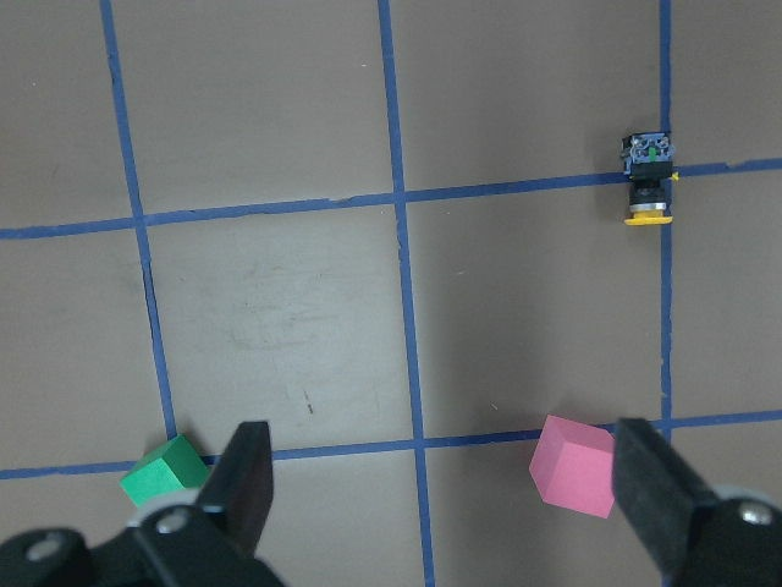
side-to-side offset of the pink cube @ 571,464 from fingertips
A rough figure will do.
13cm to the right

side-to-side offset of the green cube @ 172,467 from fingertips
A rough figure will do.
23cm to the left

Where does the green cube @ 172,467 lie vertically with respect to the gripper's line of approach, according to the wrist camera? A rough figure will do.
19cm down

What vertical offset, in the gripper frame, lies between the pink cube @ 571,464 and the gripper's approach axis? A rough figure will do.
17cm down

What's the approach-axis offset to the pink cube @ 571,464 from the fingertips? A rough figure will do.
about 30cm

